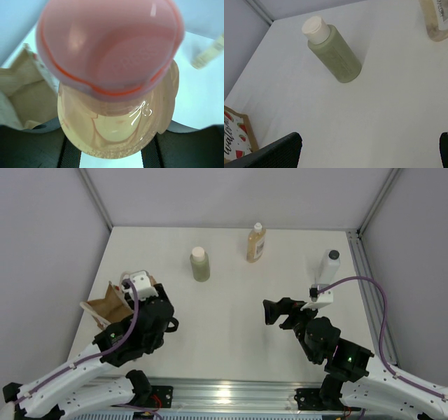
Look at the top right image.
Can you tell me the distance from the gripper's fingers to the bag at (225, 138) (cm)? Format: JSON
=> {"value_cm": 43.4}
